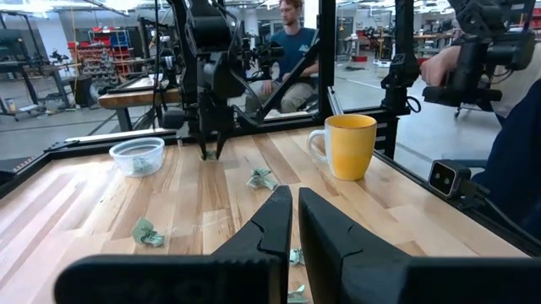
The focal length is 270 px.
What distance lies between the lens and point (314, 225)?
7.6 cm

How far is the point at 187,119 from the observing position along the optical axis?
53.3 centimetres

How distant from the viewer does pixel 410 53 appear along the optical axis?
73.9 centimetres

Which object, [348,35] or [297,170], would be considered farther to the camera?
[348,35]

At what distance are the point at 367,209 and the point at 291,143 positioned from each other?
310 mm

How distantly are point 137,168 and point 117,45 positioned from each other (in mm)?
4137

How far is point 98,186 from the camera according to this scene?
52.6cm

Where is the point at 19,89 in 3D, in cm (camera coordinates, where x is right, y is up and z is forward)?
(-382.0, 97.6, 407.9)

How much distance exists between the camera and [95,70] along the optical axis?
3.90m

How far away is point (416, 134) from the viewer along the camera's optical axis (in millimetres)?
2979

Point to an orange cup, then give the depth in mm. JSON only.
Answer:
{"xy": [351, 146], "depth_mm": 455}

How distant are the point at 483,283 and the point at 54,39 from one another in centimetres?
521.0

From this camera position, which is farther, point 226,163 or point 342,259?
point 226,163

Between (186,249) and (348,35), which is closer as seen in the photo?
(186,249)

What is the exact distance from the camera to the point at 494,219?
36.6cm

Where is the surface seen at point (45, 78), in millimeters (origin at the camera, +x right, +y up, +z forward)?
(-3467, 1168, 4124)

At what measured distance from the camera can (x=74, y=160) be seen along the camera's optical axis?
657 millimetres

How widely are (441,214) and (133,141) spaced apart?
59.1 cm
